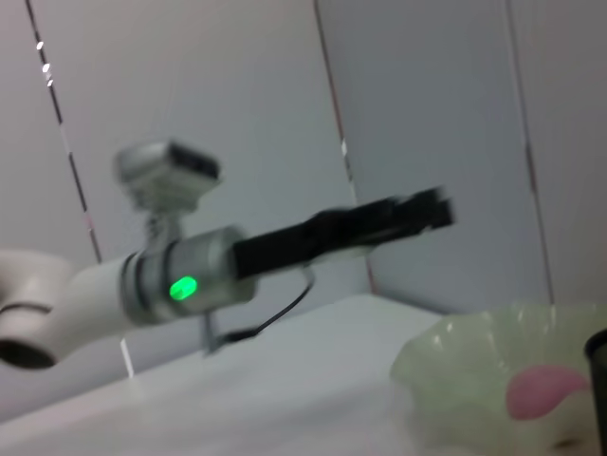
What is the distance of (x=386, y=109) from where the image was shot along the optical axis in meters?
0.776

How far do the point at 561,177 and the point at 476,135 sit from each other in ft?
0.386

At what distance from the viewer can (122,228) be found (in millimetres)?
808

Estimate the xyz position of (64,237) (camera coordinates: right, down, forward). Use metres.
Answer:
(-0.330, 0.012, 0.781)

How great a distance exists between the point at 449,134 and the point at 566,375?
321 millimetres

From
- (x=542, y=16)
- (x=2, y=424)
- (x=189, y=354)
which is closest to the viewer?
(x=542, y=16)

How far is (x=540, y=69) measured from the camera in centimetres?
52.6

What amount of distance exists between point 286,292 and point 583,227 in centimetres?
48.8

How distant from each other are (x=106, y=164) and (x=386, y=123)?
38.7cm

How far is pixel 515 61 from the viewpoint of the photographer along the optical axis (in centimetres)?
54.9

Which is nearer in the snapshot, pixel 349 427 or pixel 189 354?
pixel 349 427

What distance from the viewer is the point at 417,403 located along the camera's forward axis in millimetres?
465

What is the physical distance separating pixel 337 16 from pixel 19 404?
69.2cm

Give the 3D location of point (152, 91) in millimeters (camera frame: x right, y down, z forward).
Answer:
(-219, -192, 804)

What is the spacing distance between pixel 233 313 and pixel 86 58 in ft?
1.357

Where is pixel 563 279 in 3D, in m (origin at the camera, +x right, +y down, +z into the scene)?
(0.249, 0.049, 0.567)

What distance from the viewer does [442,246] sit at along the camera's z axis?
743mm

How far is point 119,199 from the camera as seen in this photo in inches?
31.61

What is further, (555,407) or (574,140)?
(574,140)

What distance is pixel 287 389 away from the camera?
0.651 metres

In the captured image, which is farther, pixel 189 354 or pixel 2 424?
pixel 189 354

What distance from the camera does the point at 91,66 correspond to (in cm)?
77.3

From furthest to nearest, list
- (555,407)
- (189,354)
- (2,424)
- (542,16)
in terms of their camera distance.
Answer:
(189,354), (2,424), (542,16), (555,407)
